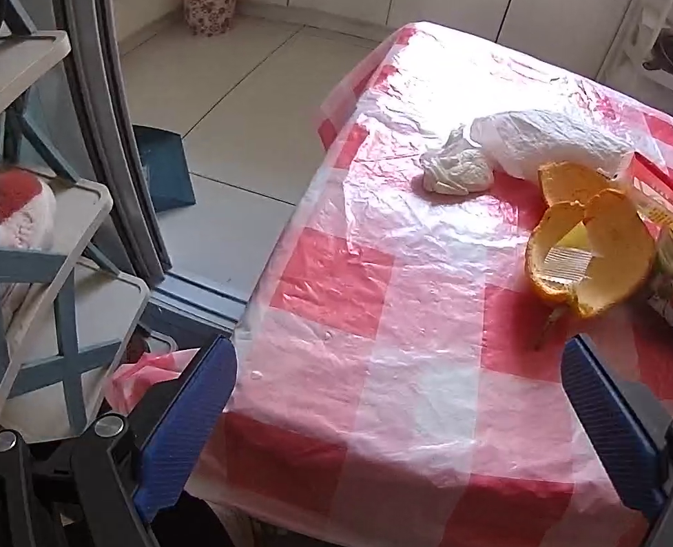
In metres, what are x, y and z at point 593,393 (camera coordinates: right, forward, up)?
(0.061, 0.087, -0.031)

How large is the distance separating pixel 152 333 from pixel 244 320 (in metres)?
0.50

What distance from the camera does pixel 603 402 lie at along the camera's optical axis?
0.08 meters

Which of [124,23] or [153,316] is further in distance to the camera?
[124,23]

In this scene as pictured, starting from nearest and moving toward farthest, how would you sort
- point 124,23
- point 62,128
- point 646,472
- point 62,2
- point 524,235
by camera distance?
1. point 646,472
2. point 524,235
3. point 62,2
4. point 62,128
5. point 124,23

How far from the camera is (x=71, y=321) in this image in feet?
1.12

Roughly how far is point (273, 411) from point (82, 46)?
1.369 feet

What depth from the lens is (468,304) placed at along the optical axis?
0.742ft

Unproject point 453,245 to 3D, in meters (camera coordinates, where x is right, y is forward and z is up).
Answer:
(0.071, 0.250, 0.016)

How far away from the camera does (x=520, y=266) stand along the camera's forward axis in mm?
246

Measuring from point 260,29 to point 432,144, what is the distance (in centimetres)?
128.2

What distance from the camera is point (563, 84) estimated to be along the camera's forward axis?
1.352 ft

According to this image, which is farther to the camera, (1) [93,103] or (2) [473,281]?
(1) [93,103]

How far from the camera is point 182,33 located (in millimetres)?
1236

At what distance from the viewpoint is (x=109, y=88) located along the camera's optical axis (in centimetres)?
41.9

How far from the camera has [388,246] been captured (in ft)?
0.80

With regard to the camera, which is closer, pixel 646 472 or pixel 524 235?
pixel 646 472

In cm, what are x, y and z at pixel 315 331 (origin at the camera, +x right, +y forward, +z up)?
(-1.0, 20.6, -2.8)

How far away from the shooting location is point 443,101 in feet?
1.14

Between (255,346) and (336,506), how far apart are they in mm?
84

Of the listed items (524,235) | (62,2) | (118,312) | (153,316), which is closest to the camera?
(524,235)

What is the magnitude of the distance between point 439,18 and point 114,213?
3.777ft

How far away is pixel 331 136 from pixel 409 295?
38.2cm
